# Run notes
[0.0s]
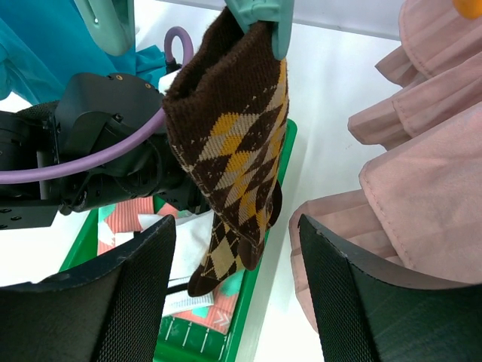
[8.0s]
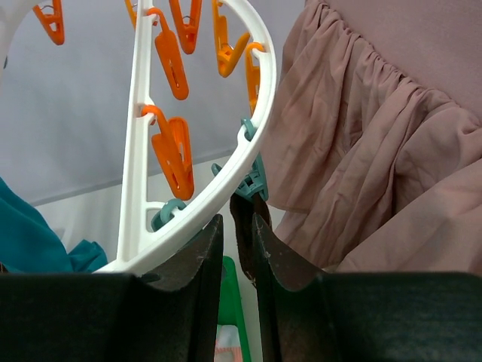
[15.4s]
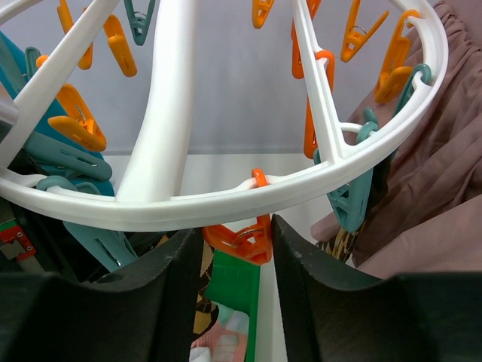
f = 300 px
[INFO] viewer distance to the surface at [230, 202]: 11 cm
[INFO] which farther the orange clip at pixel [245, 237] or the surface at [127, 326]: The orange clip at pixel [245, 237]
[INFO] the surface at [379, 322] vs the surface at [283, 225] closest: The surface at [379, 322]
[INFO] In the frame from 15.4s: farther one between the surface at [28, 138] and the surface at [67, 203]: The surface at [28, 138]
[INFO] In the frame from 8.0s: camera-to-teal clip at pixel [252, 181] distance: 15 cm
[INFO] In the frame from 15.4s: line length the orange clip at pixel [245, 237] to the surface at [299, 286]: 7 cm
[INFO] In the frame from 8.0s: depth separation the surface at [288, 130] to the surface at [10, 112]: 30 cm
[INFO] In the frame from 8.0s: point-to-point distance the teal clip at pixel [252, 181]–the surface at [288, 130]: 15 cm
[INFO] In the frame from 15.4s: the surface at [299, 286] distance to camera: 7 cm
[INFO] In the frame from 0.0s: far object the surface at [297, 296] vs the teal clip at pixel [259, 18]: The surface at [297, 296]
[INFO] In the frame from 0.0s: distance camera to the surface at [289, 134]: 45 cm
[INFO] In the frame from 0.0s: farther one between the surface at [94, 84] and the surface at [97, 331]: The surface at [94, 84]
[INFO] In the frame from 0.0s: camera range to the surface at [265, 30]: 9 cm
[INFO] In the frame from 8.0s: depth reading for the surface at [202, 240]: 11 cm
